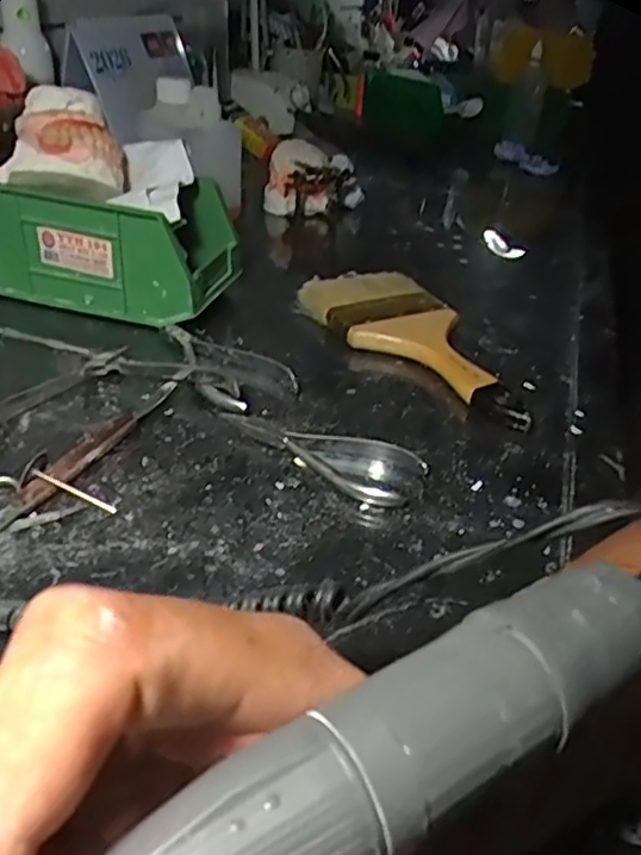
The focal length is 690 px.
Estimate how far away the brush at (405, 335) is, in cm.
52.2
